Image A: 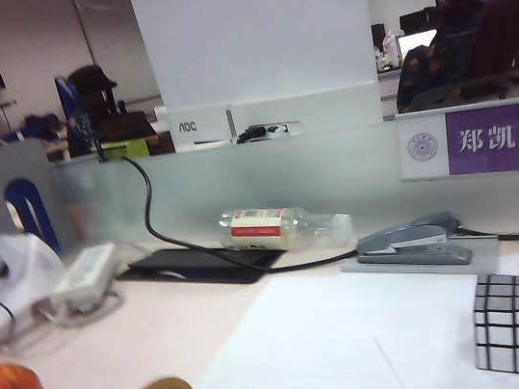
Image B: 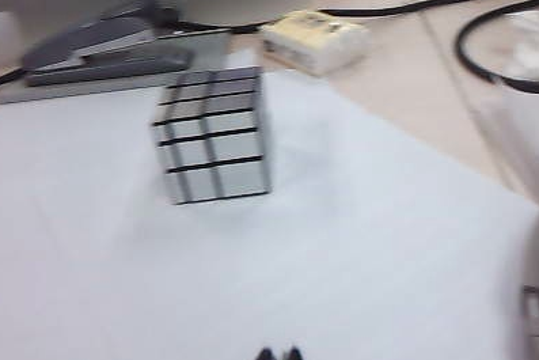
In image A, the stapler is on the right.
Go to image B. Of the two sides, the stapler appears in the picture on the left.
